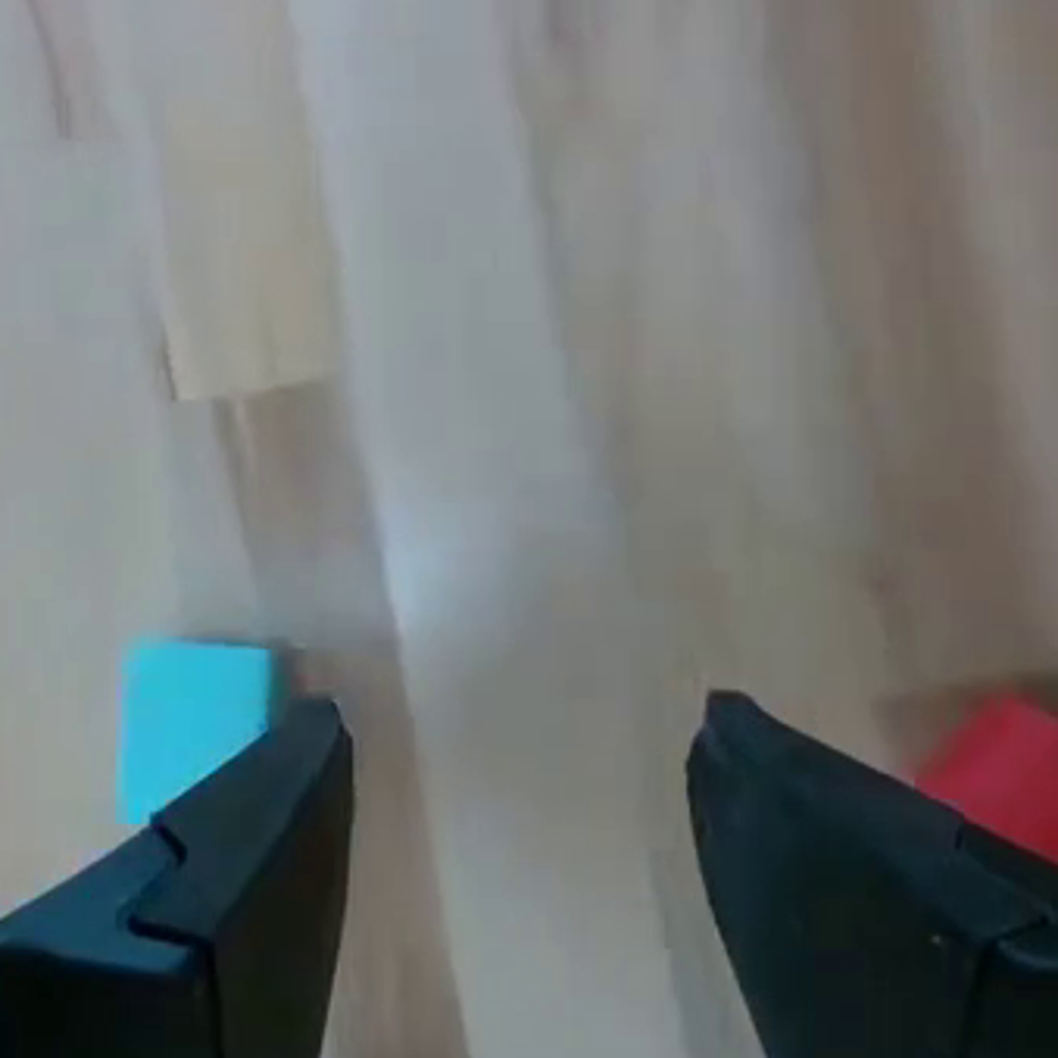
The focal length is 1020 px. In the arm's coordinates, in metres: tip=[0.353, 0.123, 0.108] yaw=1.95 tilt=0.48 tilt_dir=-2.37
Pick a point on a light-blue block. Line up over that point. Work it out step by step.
Light-blue block: pixel (191, 719)
Going straight down, the gripper lands at: (572, 712)
Error right in the picture ≈ -0.074 m
Error up in the picture ≈ 0.000 m
Picture right, in the arm's axes = (cos(yaw), sin(yaw)) = (cos(1.95), sin(1.95)) = (-0.370, 0.929)
Picture up, in the arm's axes = (-sin(yaw), cos(yaw)) = (-0.929, -0.370)
Move = error right * picture right + error up * picture up = -0.074 * (-0.370, 0.929) + 0.000 * (-0.929, -0.370) = (0.027, -0.069) m
New position = tip + move = (0.353, 0.123) + (0.027, -0.069) = (0.380, 0.054) m
Length of the move = sqrt(0.027^2 + (-0.069)^2) = 0.074 m
Lined up before moving (within 0.02 m)? 0.074 >= 0.02, so no
